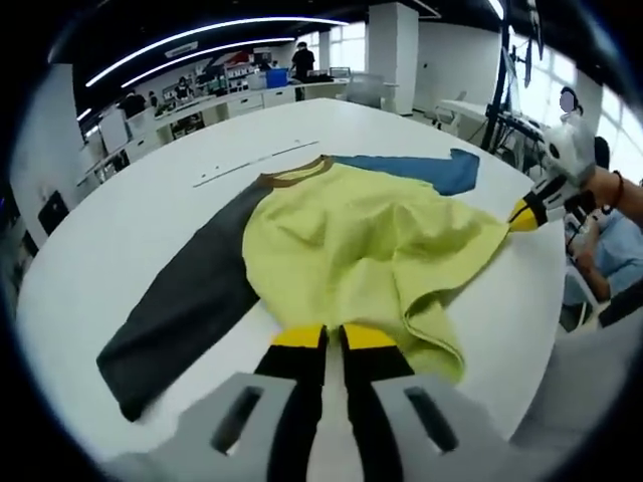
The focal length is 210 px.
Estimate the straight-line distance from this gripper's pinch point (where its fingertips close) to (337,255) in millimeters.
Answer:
85

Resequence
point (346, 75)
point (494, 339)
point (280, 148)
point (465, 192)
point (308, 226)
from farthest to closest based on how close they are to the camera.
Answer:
point (346, 75), point (280, 148), point (465, 192), point (308, 226), point (494, 339)

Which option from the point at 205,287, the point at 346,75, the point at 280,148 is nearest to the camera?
the point at 205,287

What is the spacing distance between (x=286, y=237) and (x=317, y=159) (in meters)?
0.215

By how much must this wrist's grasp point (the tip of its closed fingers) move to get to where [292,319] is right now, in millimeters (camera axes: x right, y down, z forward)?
(-29, 18, 38)

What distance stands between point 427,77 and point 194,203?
522.7cm

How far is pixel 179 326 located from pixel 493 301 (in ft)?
1.050

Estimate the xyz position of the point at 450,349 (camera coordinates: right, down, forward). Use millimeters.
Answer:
(96, 91, 133)

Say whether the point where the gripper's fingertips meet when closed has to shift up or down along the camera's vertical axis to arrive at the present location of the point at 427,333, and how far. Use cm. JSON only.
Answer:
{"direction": "down", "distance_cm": 2.7}

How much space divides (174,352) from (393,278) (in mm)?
224

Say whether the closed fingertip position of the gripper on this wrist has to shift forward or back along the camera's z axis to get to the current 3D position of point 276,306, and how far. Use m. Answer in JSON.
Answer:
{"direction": "forward", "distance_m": 0.047}

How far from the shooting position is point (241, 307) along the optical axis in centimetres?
17.6

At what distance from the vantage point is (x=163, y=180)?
386 mm

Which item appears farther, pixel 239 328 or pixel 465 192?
pixel 465 192

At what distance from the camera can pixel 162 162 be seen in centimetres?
48.5

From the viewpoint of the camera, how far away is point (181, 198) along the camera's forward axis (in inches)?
12.51

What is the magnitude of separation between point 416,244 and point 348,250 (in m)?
0.072

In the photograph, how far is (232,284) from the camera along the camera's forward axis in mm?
190

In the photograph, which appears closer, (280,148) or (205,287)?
(205,287)

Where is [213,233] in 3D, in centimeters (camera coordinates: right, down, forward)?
(-15.0, -0.4, 24.1)

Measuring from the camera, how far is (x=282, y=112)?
0.728 metres

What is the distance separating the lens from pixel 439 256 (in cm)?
20.9

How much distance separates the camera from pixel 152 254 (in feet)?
0.730

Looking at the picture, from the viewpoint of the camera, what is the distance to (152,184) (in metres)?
0.382

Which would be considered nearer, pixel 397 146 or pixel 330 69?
pixel 397 146

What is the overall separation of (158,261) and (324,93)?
332.8 centimetres

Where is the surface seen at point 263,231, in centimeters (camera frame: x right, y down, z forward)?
(-7.7, -0.6, 23.6)
